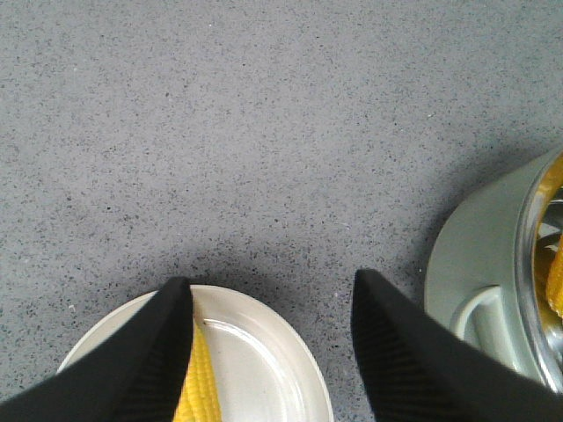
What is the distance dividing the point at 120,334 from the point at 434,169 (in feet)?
1.267

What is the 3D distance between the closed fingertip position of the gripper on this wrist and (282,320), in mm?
220

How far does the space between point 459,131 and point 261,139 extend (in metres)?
0.200

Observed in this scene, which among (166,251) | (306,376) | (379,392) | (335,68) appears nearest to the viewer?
(379,392)

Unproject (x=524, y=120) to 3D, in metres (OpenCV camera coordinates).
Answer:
(0.261, -0.077, 0.455)

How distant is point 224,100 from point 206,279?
0.570ft

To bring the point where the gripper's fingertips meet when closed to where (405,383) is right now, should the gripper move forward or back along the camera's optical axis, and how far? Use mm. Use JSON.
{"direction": "back", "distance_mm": 37}

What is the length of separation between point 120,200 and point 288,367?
194mm

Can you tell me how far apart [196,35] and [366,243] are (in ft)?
0.879

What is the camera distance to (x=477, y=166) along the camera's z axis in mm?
426

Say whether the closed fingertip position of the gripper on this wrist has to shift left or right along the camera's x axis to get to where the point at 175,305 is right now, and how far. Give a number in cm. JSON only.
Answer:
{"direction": "left", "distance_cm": 2.2}

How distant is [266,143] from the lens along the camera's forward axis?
41.1 centimetres

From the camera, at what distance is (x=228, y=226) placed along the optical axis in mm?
375

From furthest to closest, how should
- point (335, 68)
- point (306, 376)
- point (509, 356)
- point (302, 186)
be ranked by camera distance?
point (335, 68)
point (302, 186)
point (306, 376)
point (509, 356)

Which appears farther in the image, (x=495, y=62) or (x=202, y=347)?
(x=495, y=62)

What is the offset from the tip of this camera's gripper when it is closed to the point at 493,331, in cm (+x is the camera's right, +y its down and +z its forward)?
(12.5, 4.7, 12.8)

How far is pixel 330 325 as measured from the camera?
0.356 meters

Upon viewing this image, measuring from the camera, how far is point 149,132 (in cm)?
40.1

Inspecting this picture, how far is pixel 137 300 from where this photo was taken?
12.59 inches

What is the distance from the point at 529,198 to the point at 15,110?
41.2cm

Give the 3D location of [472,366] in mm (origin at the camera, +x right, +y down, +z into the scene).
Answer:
(34, 29, 74)

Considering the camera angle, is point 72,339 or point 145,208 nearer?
point 72,339

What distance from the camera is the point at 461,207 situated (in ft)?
1.168

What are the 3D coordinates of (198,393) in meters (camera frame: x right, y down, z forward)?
(-0.047, 0.126, 0.278)

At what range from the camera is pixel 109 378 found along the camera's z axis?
0.070 metres

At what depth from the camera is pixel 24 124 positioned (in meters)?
0.389

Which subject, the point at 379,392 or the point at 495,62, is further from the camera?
the point at 495,62
